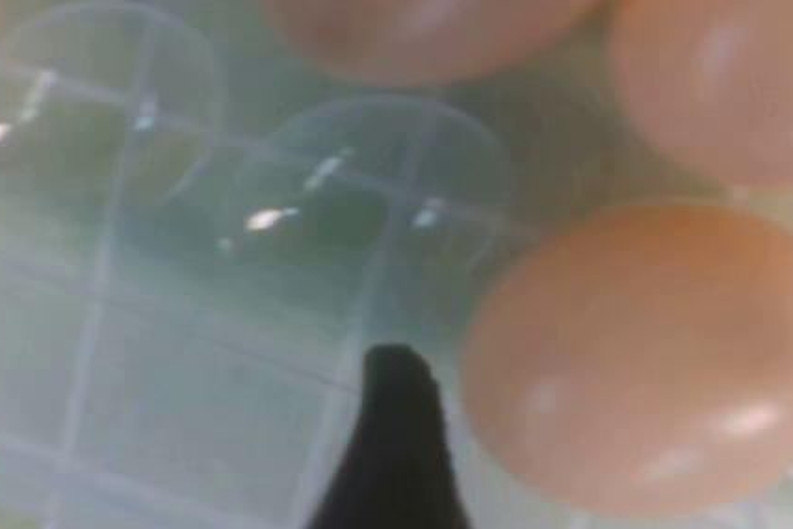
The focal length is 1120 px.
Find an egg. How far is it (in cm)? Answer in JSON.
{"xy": [663, 359], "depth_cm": 14.5}
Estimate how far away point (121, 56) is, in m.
0.19
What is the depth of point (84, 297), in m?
0.21
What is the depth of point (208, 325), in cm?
20.9
